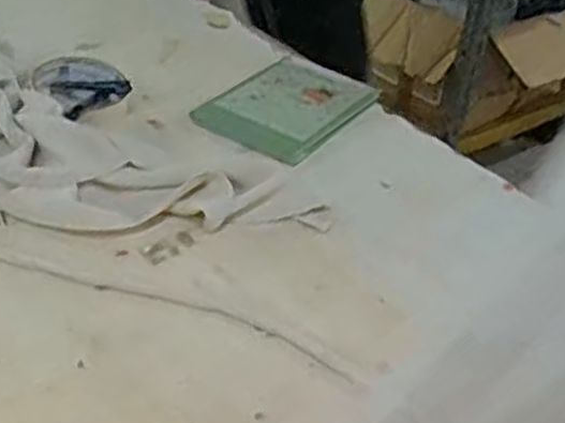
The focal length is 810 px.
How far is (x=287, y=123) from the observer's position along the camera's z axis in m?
0.693

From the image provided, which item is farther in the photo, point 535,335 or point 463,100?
point 463,100

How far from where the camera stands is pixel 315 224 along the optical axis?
23.47 inches

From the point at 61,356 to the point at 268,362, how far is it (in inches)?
4.78

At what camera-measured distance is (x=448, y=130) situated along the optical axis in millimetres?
1806

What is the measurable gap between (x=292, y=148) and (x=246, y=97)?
0.262 feet

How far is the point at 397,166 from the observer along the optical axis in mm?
658

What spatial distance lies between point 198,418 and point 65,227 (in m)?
0.186

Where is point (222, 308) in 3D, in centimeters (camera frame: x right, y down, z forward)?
(-3.8, 6.2, 51.8)

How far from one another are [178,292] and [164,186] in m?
0.102

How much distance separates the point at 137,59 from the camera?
786 mm

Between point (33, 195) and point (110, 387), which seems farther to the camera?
point (33, 195)

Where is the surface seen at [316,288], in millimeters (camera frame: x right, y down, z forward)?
(23, 51, 540)

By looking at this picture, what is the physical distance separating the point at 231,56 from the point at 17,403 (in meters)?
0.427

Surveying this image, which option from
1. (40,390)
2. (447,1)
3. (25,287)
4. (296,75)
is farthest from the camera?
(447,1)

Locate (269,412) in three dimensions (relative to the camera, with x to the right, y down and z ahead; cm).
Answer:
(-0.7, 11.4, 46.1)

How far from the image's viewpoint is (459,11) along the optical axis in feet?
5.442

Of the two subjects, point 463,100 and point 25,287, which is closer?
point 25,287

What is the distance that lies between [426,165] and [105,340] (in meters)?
0.306

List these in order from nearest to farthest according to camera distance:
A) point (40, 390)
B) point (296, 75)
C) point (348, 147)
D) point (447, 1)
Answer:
point (40, 390) → point (348, 147) → point (296, 75) → point (447, 1)

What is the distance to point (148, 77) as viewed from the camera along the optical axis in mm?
748

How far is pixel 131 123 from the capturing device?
682mm

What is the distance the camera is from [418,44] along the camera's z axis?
174.2 cm
